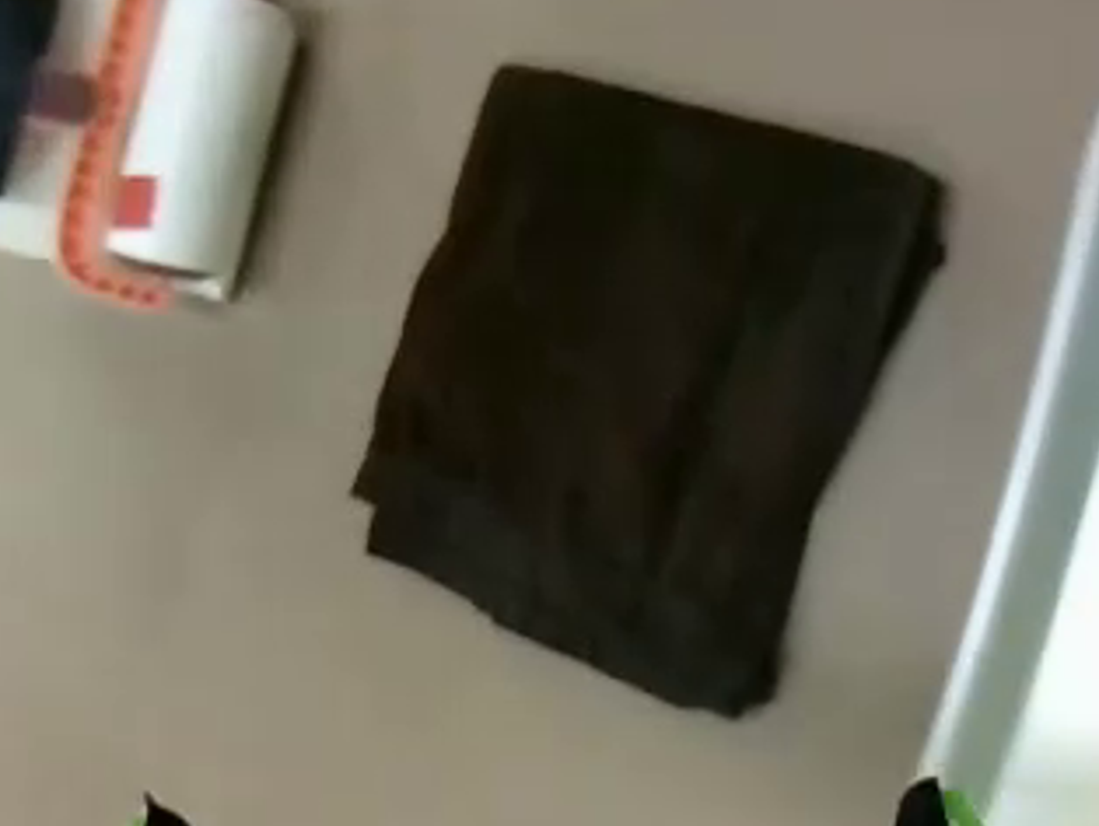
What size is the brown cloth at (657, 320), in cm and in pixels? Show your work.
Real size ≈ 16.5 cm
Opposite edges: (534, 638), (736, 119)
Size in pixels = √((736 - 534)² + (638 - 119)²) = 557 px
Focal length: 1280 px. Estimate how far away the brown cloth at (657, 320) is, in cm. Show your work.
Distance = focal length × real size / size in pixels = 1280 × 16.5 / 557 = 37.9 cm
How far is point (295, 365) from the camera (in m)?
0.46
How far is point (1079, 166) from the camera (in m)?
0.31
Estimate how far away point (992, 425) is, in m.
0.32
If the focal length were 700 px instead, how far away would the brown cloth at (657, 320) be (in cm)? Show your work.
Distance = focal length × real size / size in pixels = 700 × 16.5 / 557 = 20.7 cm
